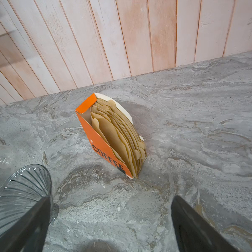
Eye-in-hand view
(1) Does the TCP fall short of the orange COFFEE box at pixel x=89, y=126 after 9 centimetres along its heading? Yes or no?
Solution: Yes.
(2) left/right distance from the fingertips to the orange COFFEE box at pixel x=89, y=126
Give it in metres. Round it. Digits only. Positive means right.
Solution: -0.03
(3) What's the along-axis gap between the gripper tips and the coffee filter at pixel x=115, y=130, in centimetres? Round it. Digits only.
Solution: 15
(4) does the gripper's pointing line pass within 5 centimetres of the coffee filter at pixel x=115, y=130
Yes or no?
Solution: Yes.
